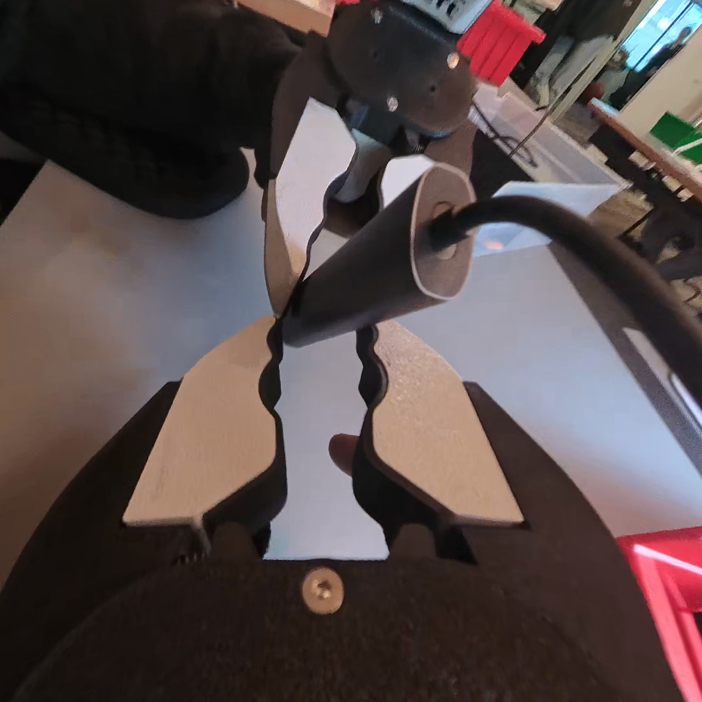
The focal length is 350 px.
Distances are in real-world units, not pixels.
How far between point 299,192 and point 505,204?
0.332 ft

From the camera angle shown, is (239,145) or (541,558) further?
(239,145)

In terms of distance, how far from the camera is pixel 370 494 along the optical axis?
75mm

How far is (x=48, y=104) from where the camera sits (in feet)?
0.761

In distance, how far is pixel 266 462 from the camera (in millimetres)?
71

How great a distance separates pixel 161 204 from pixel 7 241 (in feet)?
0.309

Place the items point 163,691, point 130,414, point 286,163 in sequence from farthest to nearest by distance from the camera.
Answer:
1. point 130,414
2. point 286,163
3. point 163,691

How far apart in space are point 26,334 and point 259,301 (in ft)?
0.428

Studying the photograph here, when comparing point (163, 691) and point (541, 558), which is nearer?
point (163, 691)

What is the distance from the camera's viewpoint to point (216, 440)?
0.075 meters

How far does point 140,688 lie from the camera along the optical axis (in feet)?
0.132

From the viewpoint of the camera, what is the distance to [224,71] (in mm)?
227

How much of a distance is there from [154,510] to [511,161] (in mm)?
470

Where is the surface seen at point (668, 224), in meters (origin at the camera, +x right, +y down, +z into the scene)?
(1.528, -0.624, 1.843)

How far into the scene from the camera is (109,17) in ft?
0.668

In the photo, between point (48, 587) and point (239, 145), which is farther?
point (239, 145)

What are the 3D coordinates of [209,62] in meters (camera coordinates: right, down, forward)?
(-0.096, -0.195, 0.227)

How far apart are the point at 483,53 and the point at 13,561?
3.280ft

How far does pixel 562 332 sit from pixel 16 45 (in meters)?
0.507

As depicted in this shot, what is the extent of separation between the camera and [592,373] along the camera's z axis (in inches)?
14.69

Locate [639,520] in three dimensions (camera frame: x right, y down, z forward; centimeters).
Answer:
(21.0, 12.4, 28.4)

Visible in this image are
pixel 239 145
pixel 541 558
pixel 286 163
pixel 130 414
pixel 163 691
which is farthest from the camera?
pixel 239 145

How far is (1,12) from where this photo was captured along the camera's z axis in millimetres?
191
